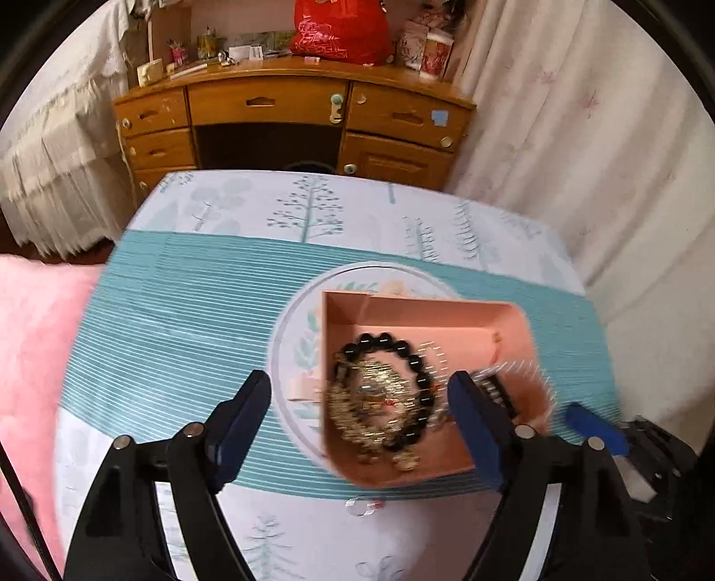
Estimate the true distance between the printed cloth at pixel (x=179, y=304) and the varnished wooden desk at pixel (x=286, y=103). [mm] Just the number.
672

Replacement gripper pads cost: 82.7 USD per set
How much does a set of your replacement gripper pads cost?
A set of replacement gripper pads costs 82.7 USD.

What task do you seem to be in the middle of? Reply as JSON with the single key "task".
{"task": "handling or tidying jewellery with a pink tray on a table"}

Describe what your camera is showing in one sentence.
Two dark gripper fingers reach over a table with a teal and white plant-print cloth, where a pink tray holds beaded and metallic jewellery, with a wooden desk and pale curtains behind.

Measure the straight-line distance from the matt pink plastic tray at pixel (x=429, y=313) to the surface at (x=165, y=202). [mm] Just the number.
353

